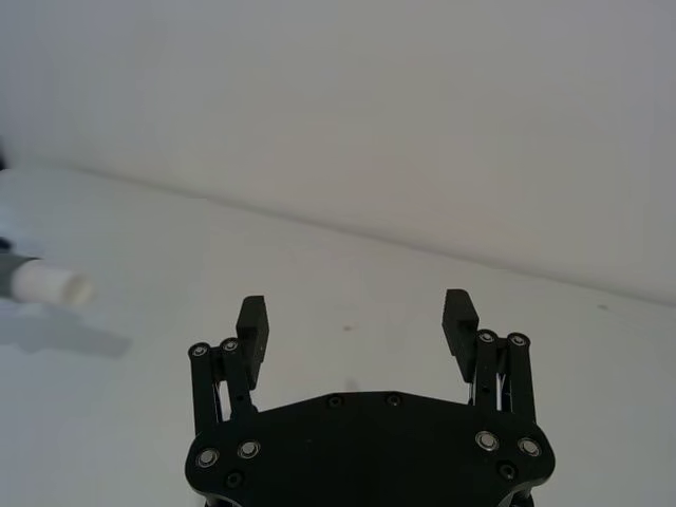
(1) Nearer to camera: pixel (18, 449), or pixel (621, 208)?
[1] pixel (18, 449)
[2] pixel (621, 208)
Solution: [1]
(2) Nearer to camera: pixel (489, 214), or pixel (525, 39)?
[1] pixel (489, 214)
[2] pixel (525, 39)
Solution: [2]
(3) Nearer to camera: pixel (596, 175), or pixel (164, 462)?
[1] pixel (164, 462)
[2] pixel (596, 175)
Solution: [1]
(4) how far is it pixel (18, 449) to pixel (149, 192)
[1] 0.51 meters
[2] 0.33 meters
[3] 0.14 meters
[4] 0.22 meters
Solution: [2]
